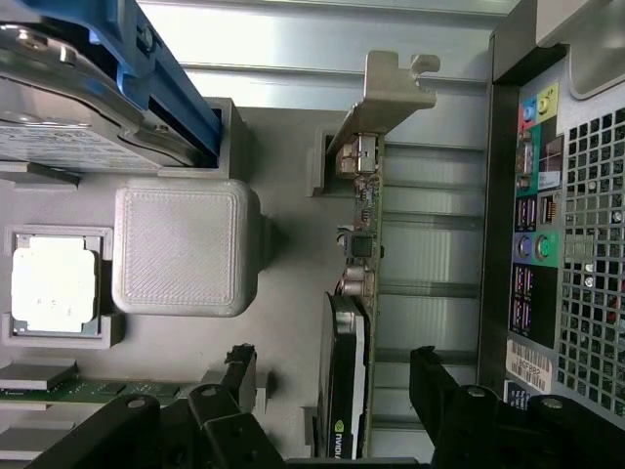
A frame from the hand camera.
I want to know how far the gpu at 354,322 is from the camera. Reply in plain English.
The estimated depth of the gpu at 354,322 from the camera is 5.7 inches.
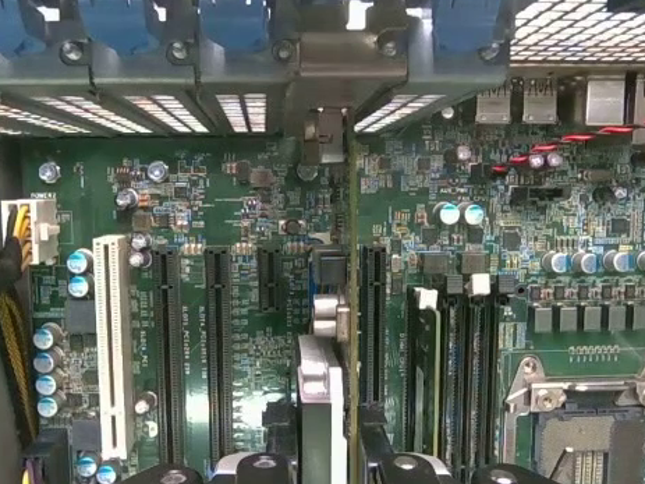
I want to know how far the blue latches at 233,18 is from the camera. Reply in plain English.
The estimated depth of the blue latches at 233,18 from the camera is 3.6 inches.
